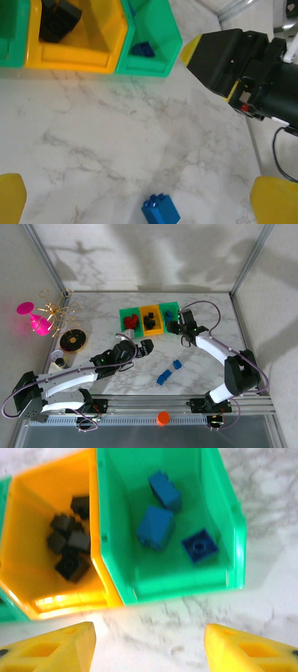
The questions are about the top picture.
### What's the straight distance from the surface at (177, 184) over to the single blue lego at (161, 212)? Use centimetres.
9.0 centimetres

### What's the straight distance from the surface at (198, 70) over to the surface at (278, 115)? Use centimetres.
8.5 centimetres

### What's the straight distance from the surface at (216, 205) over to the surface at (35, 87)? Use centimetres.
37.4 centimetres

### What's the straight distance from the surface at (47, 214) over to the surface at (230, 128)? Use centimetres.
46.6 centimetres

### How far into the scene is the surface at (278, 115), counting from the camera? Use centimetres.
21.5 centimetres

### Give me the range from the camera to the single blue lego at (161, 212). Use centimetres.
29.3 centimetres

